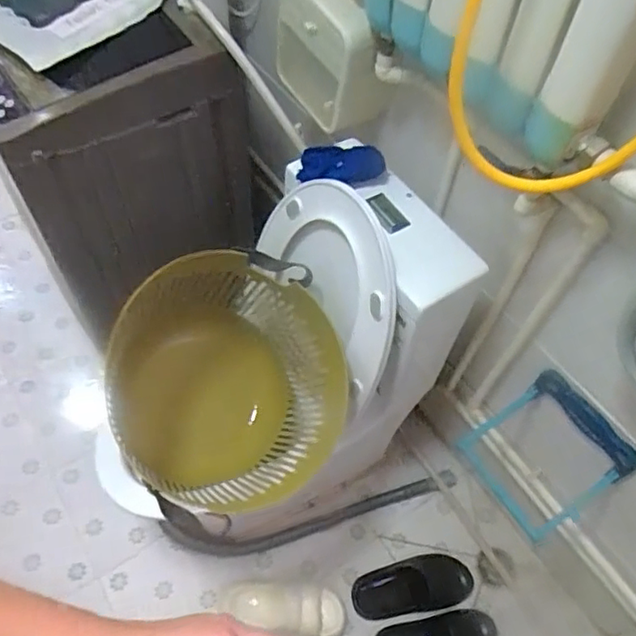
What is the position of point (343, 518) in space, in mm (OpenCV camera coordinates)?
(64, 488, 1403)

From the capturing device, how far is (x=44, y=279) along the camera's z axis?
1.708 metres

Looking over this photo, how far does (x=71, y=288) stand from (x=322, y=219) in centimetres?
64.7

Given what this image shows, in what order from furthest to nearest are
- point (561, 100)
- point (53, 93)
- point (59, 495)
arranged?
point (59, 495)
point (53, 93)
point (561, 100)

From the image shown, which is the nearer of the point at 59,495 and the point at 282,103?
the point at 282,103

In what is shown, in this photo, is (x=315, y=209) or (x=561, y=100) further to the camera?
(x=315, y=209)

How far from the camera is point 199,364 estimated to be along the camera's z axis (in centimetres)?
114.9

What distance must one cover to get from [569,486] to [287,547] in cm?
65.0

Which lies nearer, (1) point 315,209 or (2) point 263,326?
(1) point 315,209

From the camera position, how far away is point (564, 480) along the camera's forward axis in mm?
1129

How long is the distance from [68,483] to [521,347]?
3.538ft

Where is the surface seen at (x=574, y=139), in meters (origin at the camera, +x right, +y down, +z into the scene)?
(0.306, -0.213, 0.680)

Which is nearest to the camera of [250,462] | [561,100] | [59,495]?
[561,100]

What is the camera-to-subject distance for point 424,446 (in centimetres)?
144.8

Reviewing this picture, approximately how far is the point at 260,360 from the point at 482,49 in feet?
2.270

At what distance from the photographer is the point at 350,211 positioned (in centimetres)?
93.2

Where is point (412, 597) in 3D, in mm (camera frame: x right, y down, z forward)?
(214, 630, 1292)

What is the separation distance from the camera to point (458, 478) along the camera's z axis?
4.640 ft

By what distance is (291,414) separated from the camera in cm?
111.7

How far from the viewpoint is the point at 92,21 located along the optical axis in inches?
37.99

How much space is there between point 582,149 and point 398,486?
97.7 centimetres

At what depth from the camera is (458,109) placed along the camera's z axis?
65.5 cm

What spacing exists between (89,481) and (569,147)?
1.238 m
